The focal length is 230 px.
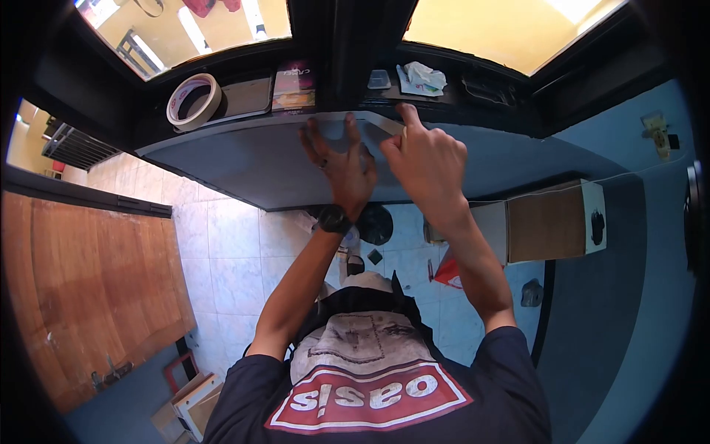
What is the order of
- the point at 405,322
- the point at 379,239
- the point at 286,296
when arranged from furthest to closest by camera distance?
the point at 379,239, the point at 405,322, the point at 286,296

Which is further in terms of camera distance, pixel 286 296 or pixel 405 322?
pixel 405 322

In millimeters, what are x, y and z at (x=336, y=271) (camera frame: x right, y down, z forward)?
(-108, 317, 1388)

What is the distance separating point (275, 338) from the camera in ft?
0.990

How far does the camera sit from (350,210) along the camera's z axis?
0.401 metres

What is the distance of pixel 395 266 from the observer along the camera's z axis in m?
1.414

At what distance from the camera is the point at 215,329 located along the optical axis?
1.289 meters

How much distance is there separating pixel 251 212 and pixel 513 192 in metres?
1.519

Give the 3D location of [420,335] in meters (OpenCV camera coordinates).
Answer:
(0.109, 0.188, 0.327)

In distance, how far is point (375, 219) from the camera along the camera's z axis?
132.7 cm

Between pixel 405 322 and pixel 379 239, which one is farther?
pixel 379 239

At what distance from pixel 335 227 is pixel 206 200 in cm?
138.9

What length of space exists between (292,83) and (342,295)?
469mm

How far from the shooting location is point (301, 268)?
37.3 cm

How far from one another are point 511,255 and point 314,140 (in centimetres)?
112.6

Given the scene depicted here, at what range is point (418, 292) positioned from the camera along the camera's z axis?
143.3 centimetres

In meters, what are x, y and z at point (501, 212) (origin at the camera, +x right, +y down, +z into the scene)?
(0.811, -0.042, 1.062)

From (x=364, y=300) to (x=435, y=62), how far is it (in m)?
0.507

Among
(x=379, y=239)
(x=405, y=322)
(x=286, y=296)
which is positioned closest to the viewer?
(x=286, y=296)

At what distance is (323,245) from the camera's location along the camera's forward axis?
39.0 centimetres

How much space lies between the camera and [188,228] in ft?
4.315

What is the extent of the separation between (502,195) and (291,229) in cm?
121.8
